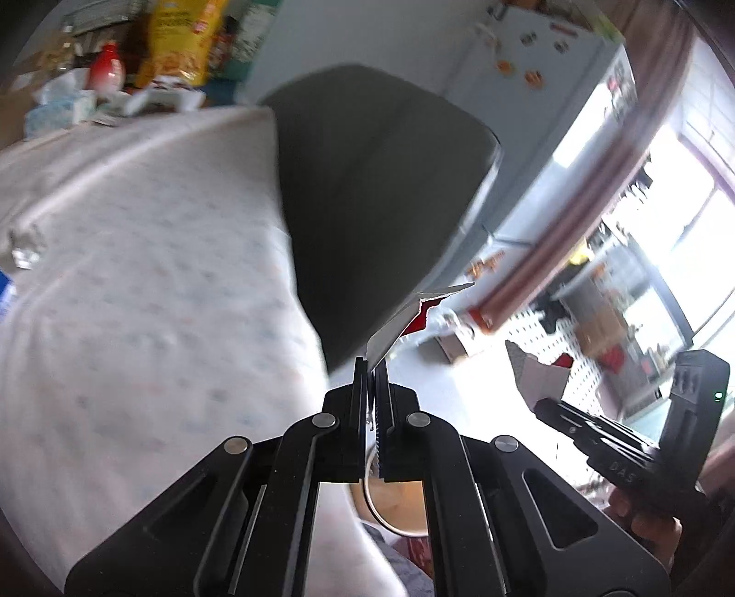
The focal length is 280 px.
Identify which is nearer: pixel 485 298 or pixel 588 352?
pixel 485 298

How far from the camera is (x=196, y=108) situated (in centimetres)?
31.4

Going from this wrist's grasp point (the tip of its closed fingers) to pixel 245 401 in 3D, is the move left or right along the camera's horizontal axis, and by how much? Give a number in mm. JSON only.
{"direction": "left", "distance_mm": 67}

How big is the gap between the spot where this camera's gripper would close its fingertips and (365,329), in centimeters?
23.4

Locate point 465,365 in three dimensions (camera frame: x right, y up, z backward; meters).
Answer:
(0.462, -0.338, -1.254)

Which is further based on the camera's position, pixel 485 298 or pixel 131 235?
pixel 485 298

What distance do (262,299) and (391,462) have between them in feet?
0.490

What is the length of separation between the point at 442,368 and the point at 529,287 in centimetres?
55.1

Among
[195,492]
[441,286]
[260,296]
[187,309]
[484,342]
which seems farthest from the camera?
[484,342]

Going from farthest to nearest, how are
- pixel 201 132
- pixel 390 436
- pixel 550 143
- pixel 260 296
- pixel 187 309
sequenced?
pixel 550 143, pixel 201 132, pixel 260 296, pixel 187 309, pixel 390 436

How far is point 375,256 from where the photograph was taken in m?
0.374

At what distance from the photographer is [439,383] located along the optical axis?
1126mm

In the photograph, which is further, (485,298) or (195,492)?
(485,298)

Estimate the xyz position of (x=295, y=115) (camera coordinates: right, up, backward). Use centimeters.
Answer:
(-13.1, 32.4, -42.7)

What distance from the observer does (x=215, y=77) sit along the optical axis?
51.8cm

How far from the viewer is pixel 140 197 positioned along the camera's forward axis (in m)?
0.189

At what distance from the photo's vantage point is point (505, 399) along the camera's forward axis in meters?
1.215

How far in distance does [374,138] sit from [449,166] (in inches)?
6.22

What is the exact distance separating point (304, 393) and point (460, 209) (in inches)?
9.96

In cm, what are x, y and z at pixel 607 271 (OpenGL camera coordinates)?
(234.3, 22.5, -201.3)

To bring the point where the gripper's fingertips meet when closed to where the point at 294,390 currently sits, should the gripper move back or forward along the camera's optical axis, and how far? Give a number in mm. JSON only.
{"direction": "forward", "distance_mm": 26}

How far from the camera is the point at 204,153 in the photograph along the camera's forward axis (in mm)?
271

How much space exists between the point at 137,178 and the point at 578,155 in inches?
44.02

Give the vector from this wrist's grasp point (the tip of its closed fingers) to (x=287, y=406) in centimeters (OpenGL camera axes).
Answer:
(-4.5, -2.9, -1.7)

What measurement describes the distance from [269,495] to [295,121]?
0.536m

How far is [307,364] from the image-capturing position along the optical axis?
176mm

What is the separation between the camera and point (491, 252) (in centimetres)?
93.8
